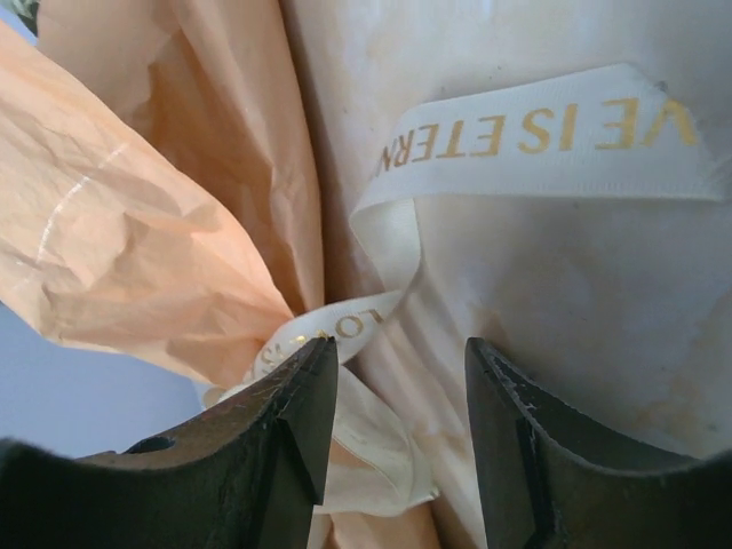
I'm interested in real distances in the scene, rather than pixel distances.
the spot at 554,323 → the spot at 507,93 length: 5.7 centimeters
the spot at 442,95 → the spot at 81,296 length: 14.8 centimeters
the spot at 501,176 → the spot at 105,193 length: 12.5 centimeters
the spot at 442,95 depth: 13.4 centimeters
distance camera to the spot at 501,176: 11.6 centimeters
